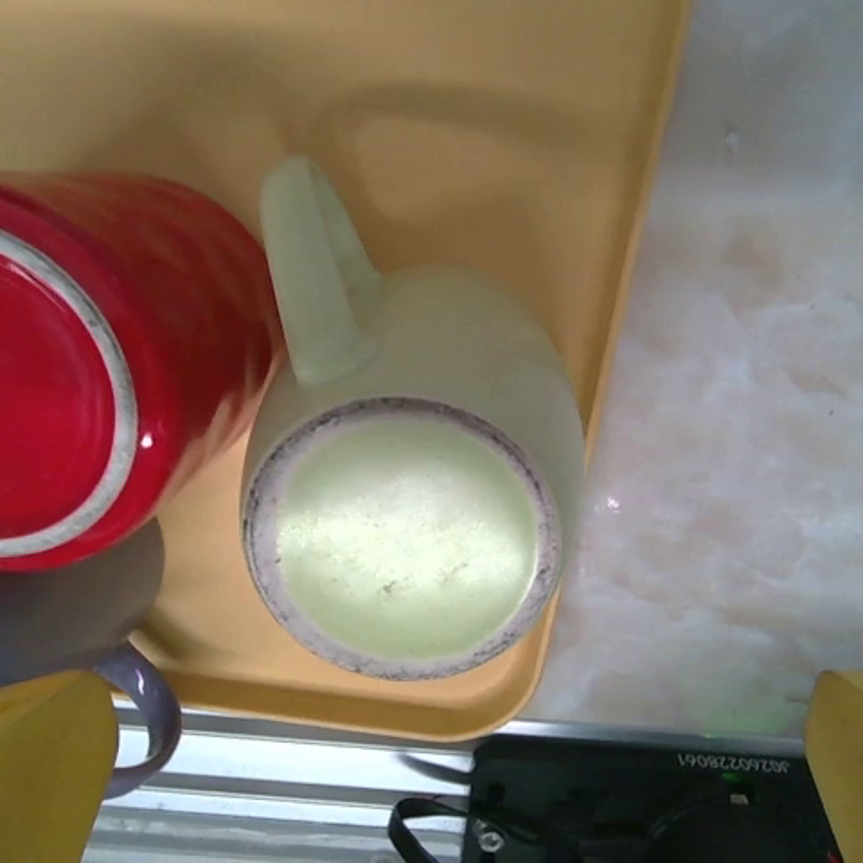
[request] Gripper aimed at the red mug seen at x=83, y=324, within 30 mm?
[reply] No
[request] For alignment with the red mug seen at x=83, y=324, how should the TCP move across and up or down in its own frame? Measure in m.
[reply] 0.070 m to the left, 0.034 m up
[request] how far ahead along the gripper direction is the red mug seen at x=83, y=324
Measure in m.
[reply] About 0.059 m
